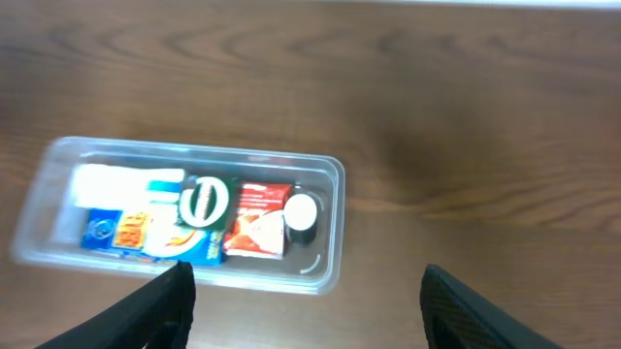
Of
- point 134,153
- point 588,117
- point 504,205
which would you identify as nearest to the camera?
point 134,153

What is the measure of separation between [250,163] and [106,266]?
0.22 m

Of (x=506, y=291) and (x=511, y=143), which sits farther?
(x=511, y=143)

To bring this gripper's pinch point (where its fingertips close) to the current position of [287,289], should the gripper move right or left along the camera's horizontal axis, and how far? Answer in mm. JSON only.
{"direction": "left", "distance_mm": 24}

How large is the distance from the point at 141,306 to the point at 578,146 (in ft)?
1.74

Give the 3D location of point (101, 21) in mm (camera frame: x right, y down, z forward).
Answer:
(-338, -249, 512)

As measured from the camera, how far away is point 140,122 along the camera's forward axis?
453mm

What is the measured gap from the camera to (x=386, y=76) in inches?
18.09

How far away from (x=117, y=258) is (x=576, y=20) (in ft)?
2.37

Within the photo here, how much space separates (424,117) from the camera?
0.44m

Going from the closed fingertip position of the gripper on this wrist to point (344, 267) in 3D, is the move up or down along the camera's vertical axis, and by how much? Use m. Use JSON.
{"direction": "down", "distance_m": 0.079}

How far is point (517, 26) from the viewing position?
0.48 meters

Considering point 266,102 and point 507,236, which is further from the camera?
point 266,102

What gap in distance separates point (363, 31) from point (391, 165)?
22.0 cm

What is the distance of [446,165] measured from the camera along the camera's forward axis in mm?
415

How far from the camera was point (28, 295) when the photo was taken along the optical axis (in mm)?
386

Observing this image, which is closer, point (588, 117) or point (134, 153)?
point (134, 153)

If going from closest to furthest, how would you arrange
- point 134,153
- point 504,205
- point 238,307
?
point 134,153 < point 238,307 < point 504,205

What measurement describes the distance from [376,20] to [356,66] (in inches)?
3.58

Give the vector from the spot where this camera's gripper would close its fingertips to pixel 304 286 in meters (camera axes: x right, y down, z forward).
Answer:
(-0.004, 0.101, 0.282)

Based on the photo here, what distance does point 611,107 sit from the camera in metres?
0.43

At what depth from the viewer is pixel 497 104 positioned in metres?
0.44

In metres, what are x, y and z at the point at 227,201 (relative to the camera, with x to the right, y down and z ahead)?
(-0.088, 0.031, 0.347)

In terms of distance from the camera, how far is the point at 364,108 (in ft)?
1.46

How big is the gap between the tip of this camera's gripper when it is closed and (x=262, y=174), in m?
0.28

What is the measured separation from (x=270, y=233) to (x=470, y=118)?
0.31m

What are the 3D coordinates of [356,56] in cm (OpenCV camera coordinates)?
(7.3, -17.5, 47.1)
